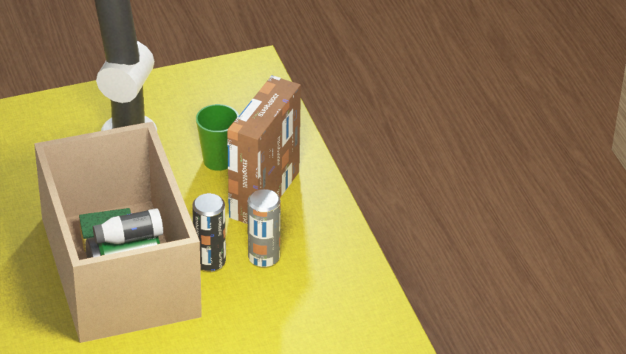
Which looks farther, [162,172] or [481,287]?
[481,287]

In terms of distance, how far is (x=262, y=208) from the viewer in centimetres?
307.9

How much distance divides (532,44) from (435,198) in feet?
2.137

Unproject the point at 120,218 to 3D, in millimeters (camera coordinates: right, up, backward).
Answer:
(-308, -67, -3060)

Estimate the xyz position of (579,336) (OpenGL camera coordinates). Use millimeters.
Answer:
(578, -346, -4134)

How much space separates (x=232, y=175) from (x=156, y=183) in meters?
0.129

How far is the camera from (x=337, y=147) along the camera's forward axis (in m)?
4.580

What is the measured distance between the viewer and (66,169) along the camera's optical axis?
317.4 centimetres

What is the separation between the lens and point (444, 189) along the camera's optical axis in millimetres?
4476

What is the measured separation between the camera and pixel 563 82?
4.781 meters

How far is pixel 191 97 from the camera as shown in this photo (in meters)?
3.492

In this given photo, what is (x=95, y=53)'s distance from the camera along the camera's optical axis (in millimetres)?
4831

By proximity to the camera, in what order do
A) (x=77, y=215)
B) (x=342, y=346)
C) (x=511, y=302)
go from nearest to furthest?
(x=342, y=346) < (x=77, y=215) < (x=511, y=302)

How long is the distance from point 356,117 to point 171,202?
1632mm

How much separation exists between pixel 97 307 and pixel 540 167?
1794 mm

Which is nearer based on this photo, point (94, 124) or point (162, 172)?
point (162, 172)

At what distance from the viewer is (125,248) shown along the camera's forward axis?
10.105ft

